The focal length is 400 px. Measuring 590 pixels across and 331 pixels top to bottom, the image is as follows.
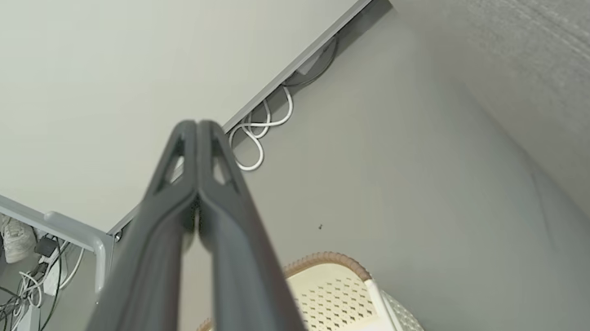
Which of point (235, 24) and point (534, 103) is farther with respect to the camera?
point (235, 24)

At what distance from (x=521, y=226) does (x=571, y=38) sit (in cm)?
35.6

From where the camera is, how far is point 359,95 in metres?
0.763

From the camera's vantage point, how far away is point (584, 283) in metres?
0.467

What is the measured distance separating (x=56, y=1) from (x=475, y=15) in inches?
24.45

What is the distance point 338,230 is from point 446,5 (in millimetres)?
429

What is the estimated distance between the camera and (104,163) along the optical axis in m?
0.841

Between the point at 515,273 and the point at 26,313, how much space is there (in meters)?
1.427

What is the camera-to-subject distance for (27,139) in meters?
0.739

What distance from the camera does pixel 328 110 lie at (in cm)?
80.0

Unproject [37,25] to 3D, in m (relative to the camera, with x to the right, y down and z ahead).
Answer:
(-0.443, -0.240, 0.593)

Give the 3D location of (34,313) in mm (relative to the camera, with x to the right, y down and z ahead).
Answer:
(-843, 498, 1216)

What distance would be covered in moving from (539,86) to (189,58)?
0.610m

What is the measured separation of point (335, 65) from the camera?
0.840 metres

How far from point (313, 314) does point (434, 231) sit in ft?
0.617

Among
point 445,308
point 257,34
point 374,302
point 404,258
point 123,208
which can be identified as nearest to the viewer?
point 374,302

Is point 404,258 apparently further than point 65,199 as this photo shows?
No

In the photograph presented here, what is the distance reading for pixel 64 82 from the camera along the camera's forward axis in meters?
0.681

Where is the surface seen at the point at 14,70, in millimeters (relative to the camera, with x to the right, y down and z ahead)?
(-515, -171, 634)

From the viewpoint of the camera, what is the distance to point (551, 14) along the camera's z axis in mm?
218

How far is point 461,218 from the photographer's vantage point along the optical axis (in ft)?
1.855

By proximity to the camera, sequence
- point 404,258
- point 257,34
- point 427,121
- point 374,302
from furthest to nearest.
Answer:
point 257,34
point 427,121
point 404,258
point 374,302
